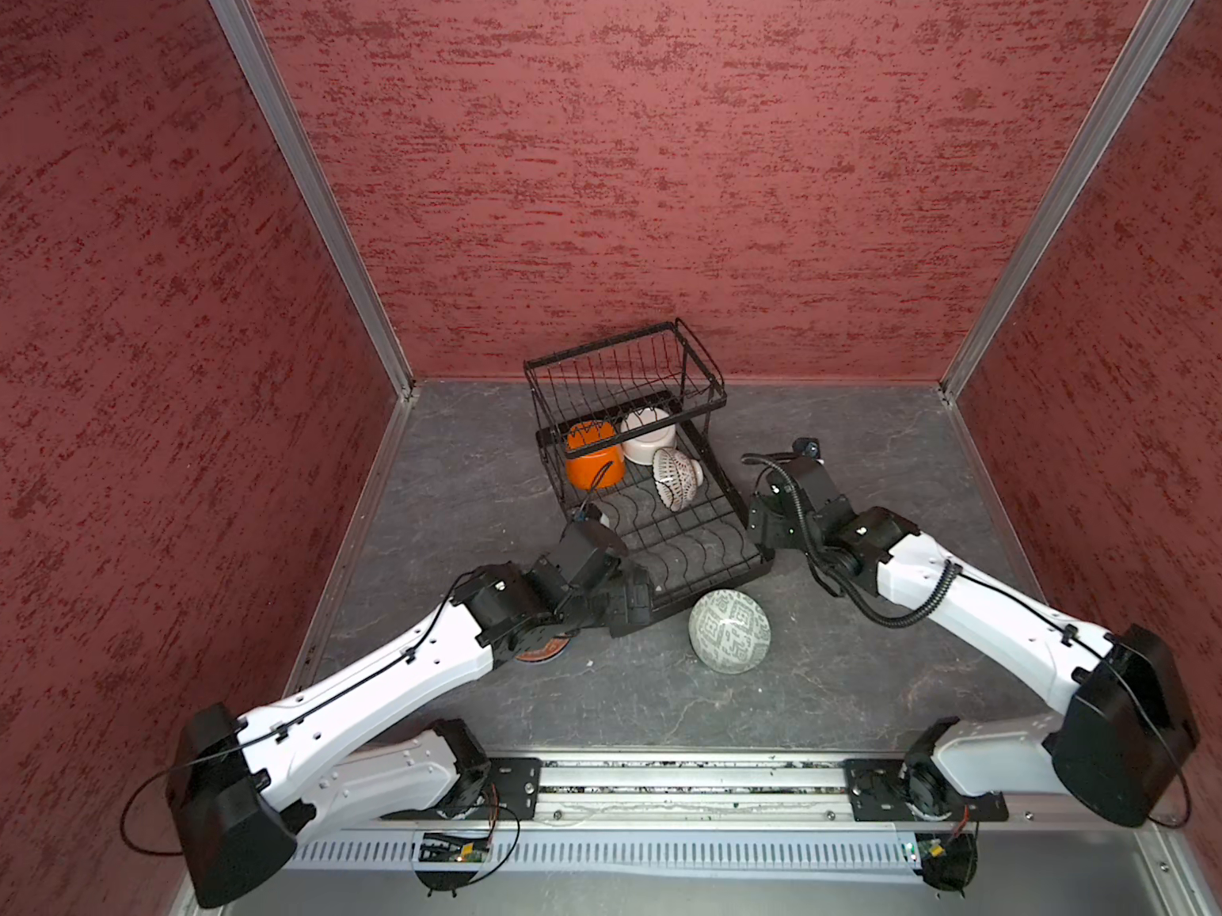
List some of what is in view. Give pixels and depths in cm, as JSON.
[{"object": "green white patterned bowl", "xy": [732, 632], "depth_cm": 86.4}]
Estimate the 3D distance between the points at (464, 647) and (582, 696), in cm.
40.1
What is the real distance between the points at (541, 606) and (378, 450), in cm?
80.7
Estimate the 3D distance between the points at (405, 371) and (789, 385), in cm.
82.8
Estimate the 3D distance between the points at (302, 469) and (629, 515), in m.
0.538
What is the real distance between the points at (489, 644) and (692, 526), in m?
0.543
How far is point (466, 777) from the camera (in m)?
0.643
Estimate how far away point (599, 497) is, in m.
1.023
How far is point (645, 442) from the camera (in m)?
1.043
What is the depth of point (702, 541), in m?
0.985
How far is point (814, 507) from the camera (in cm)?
63.1
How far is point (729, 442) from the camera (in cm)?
114.8
